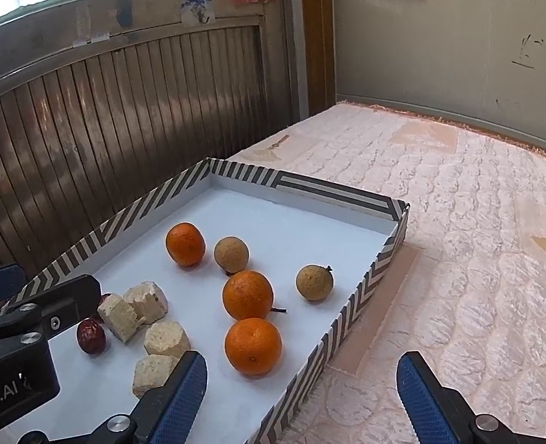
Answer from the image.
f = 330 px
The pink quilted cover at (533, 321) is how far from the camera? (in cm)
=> 17.2 cm or so.
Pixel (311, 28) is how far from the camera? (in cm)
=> 68.1 cm or so.
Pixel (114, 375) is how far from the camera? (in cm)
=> 17.5 cm or so.
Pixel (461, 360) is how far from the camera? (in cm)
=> 16.0 cm or so.
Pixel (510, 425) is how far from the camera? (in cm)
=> 11.8 cm or so.
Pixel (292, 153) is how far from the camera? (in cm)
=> 44.0 cm or so.
